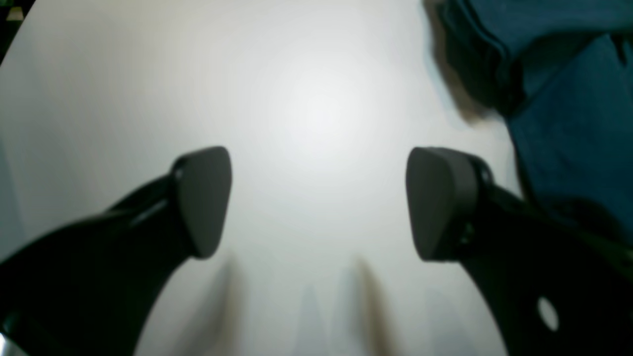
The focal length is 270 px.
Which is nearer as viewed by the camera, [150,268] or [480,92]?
[150,268]

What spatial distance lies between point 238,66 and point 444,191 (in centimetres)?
20.5

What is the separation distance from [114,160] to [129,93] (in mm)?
55

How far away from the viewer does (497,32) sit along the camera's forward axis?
0.180m

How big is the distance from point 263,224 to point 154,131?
113 mm

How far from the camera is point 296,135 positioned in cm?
21.3

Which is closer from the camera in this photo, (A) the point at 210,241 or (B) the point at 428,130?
(A) the point at 210,241

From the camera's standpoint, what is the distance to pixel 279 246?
196 mm

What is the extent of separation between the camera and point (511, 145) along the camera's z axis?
0.717 feet

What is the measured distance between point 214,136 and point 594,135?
0.278 metres

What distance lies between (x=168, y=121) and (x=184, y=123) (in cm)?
1.2

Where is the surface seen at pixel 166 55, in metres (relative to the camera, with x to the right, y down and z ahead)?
(-0.127, -0.103, 0.220)

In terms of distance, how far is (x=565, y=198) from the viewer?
19.3 centimetres

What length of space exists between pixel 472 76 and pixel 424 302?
0.187 metres

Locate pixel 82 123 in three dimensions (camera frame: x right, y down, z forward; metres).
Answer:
(-0.185, -0.044, 0.205)

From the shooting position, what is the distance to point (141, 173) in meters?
0.201

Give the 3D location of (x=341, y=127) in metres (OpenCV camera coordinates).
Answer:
(0.016, -0.043, 0.215)

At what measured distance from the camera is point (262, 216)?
20.0 centimetres

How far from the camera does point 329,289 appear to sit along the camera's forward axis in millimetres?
192

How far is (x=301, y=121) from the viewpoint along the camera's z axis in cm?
21.5

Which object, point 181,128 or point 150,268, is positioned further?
point 181,128
